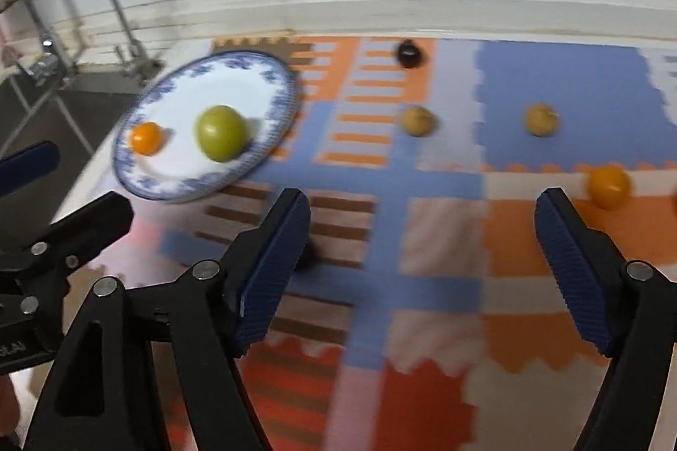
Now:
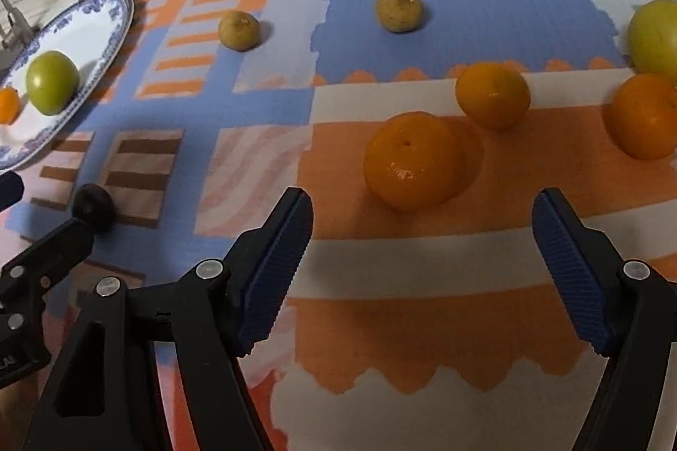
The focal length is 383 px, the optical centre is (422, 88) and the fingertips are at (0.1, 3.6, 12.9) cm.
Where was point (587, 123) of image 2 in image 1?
[663, 206]
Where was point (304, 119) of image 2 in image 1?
[480, 195]
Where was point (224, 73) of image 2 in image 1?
[404, 153]
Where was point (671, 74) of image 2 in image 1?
out of view
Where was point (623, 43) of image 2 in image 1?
out of view
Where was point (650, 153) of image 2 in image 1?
out of view
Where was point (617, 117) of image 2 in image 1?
out of view
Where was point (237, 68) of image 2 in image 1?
[416, 150]
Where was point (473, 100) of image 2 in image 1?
[599, 191]
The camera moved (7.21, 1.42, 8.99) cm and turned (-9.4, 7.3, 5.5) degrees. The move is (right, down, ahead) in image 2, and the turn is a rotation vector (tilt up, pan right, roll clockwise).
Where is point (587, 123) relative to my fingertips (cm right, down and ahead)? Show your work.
Match in image 1: (663, 206)
Lens distortion: too large to triangulate
Depth ≈ 17.9 cm
Right of the camera ≈ 8.3 cm
Down from the camera ≈ 1.8 cm
From the fingertips = (right, down, depth) − fingertips = (8.3, 1.8, 17.9) − (0.1, 3.6, 12.9) = (8.2, -1.8, 5.0) cm
Is that point where the fingertips would close? no
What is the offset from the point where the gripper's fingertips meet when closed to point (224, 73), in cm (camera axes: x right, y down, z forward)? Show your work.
Match in image 1: (404, 153)
Lens distortion: too large to triangulate
Depth ≈ 21.4 cm
Right of the camera ≈ -12.3 cm
Down from the camera ≈ -0.9 cm
From the fingertips = (right, down, depth) − fingertips = (-12.3, -0.9, 21.4) − (0.1, 3.6, 12.9) = (-12.4, -4.5, 8.5) cm
Is that point where the fingertips would close? no
